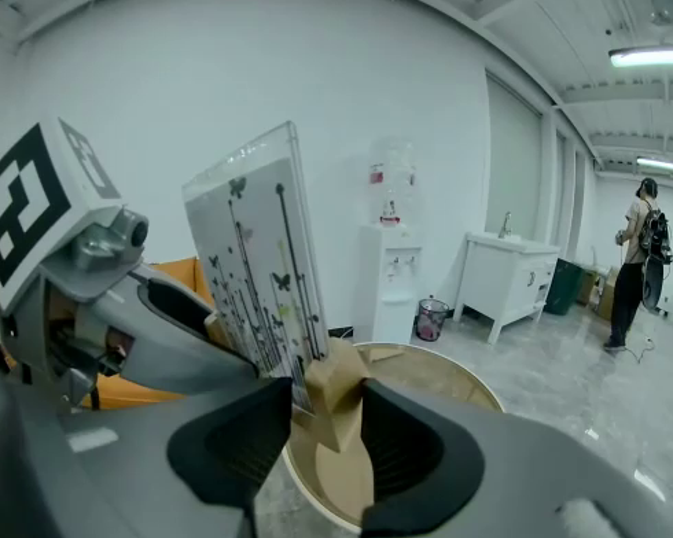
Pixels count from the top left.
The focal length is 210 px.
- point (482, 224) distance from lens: 1556 millimetres
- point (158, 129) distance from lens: 779 millimetres
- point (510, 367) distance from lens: 1044 millimetres
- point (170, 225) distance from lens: 933 millimetres
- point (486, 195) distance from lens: 1499 millimetres
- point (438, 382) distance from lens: 621 millimetres
